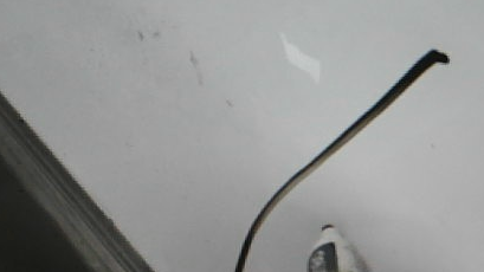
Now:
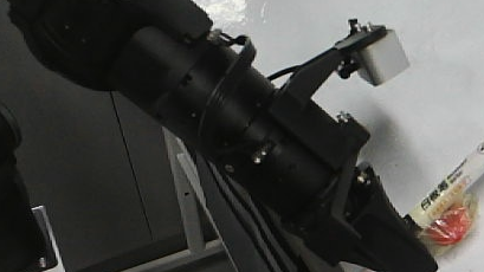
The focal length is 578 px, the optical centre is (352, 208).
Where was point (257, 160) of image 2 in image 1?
moved
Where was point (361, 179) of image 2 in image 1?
moved
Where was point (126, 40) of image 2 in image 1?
moved
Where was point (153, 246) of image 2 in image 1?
out of view
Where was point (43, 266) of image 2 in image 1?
out of view
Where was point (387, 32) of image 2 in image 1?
moved
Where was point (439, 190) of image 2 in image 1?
moved
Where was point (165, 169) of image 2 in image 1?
out of view
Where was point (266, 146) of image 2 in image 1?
moved
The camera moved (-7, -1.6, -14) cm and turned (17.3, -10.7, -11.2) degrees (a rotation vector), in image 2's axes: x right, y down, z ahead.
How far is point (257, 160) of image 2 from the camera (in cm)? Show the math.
In image 1: it moved, so can't triangulate
Depth ≈ 30.7 cm
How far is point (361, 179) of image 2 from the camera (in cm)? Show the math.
In image 1: it moved, so can't triangulate
Depth ≈ 32.2 cm
